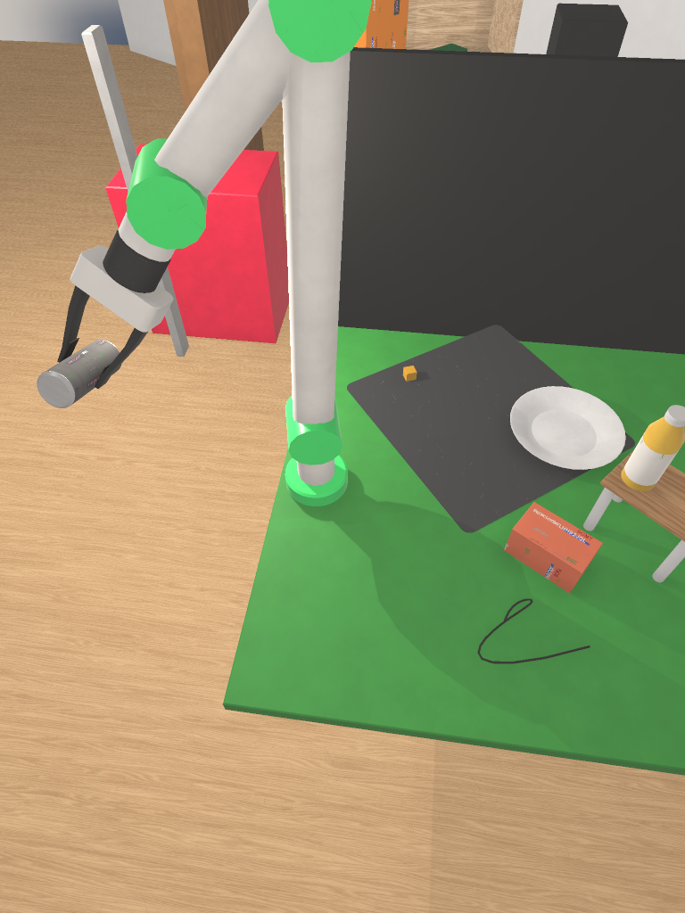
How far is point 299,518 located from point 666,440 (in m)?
0.590

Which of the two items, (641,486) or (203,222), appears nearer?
(203,222)

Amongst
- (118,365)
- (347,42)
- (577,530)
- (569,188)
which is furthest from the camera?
(569,188)

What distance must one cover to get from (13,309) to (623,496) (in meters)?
2.596

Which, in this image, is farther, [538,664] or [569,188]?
[569,188]

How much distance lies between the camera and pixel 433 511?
105.0 centimetres

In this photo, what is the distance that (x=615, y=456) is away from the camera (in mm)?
1093

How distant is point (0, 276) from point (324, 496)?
246.9 cm

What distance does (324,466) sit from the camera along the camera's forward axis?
1.010 metres

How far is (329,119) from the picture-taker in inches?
22.91

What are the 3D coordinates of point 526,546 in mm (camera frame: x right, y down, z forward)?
(296, 144, 947)

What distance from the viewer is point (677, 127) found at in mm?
1151

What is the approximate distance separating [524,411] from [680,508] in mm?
363

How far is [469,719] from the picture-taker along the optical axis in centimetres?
82.8

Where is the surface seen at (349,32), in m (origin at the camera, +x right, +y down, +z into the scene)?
(0.006, -0.370, 0.514)

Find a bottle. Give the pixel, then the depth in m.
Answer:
(656, 450), 0.850 m

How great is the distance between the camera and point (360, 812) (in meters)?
1.362

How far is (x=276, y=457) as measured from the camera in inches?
80.00
